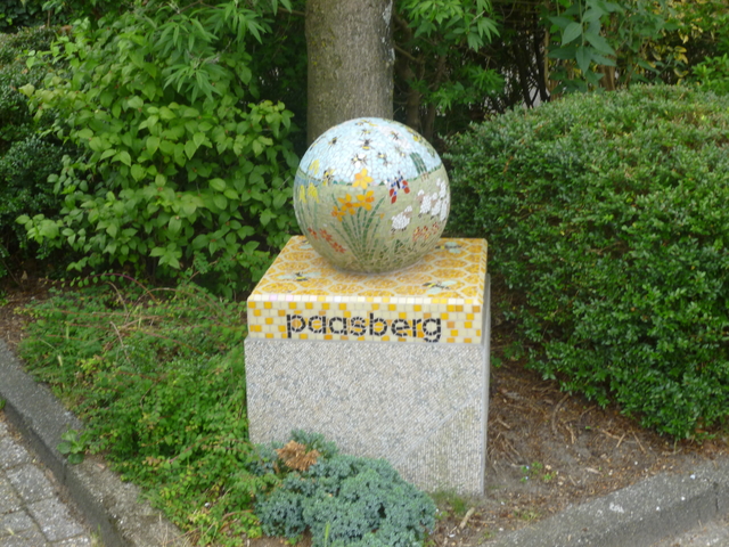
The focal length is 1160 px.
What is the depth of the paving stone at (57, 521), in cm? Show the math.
Edges: (47, 498), (83, 545)
Physical size ≈ 15.5 cm
Size in the image = √((83 - 47)² + (545 - 498)²) = 59 px
Depth = focal length · physical size / size in the image = 1160 · 15.5 / 59 = 304.7 cm
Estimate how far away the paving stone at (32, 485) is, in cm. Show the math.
Edges: (20, 466), (38, 501)
Physical size ≈ 10.9 cm
Size in the image = √((38 - 20)² + (501 - 466)²) = 39 px
Depth = focal length · physical size / size in the image = 1160 · 10.9 / 39 = 324.2 cm
